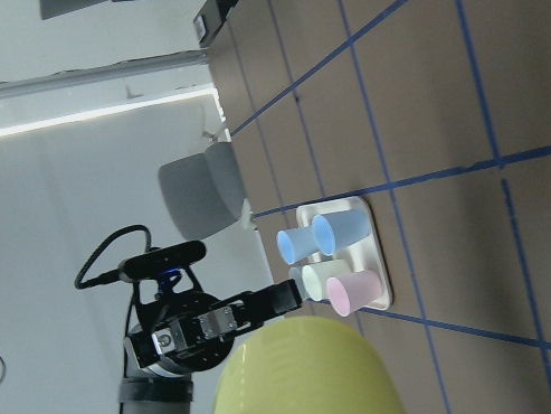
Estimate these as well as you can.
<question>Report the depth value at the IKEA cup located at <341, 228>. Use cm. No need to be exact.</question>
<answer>I'd say 92 centimetres.</answer>
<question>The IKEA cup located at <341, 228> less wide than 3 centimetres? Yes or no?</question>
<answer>No.</answer>
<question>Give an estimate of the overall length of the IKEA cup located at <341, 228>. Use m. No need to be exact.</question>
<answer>That's around 0.11 metres.</answer>
